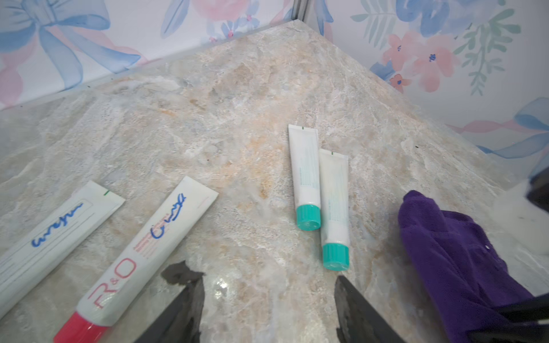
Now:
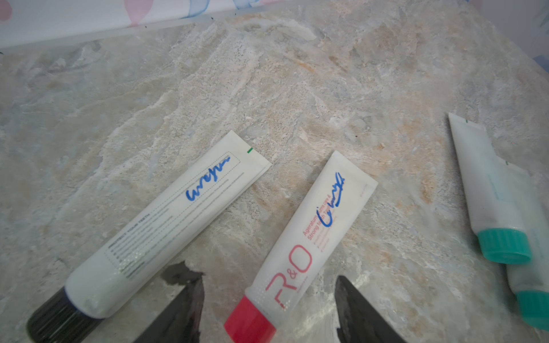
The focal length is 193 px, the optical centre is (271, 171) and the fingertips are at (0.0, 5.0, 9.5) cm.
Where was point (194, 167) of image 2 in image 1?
[47, 218]
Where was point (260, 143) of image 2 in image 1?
[119, 184]
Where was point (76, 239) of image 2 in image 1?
out of view
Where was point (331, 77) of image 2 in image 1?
[190, 116]
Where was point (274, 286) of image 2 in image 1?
[95, 294]
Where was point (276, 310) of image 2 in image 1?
[94, 311]
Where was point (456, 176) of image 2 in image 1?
[291, 172]
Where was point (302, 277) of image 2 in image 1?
[123, 281]
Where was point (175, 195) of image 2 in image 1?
[21, 246]
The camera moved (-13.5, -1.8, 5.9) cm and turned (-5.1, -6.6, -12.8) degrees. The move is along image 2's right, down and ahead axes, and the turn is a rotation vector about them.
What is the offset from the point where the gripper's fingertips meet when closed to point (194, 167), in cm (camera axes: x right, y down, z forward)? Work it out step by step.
In image 1: (47, 218)
Lens distortion: small
Without the rotation = (47, 218) rotated by (5.1, 6.6, 12.8) degrees = (92, 154)
Shift in x = 92 - 194 = -102 px
Pixels from centre = 92 - 271 = -179 px
Depth = (focal length * move right - pixels from centre * move ahead) / shift = (193 * (-13.5) - (-179) * 5.9) / (-102) = (-2605.5 - (-1056.1)) / (-102) = -1549.4 / (-102) = 15.2 cm
Right of the camera = (x - centre x) * depth / focal length = (194 - 271) * 15.2 / 193 = -6.1 cm
Down from the camera = (y - centre y) * depth / focal length = (167 - 171) * 15.2 / 193 = -0.3 cm
Offset = (right, down, depth) - fingertips = (-6.1, -0.3, 15.2) - (0.0, 5.0, 9.5) = (-6.1, -5.3, 5.7) cm
Between the fingers? no
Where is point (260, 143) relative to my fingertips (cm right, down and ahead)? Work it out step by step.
In image 1: (119, 184)
Lens distortion: small
Without the rotation = (119, 184) rotated by (5.1, 6.6, 12.8) degrees = (154, 137)
Shift in x = 154 - 260 = -106 px
Pixels from centre = 154 - 271 = -117 px
Depth = (focal length * move right - pixels from centre * move ahead) / shift = (193 * (-13.5) - (-117) * 5.9) / (-106) = (-2605.5 - (-690.3)) / (-106) = -1915.2 / (-106) = 18.1 cm
Right of the camera = (x - centre x) * depth / focal length = (260 - 271) * 18.1 / 193 = -1.0 cm
Down from the camera = (y - centre y) * depth / focal length = (143 - 171) * 18.1 / 193 = -2.6 cm
Offset = (right, down, depth) - fingertips = (-1.0, -2.6, 18.1) - (0.0, 5.0, 9.5) = (-1.0, -7.6, 8.6) cm
Between the fingers? no
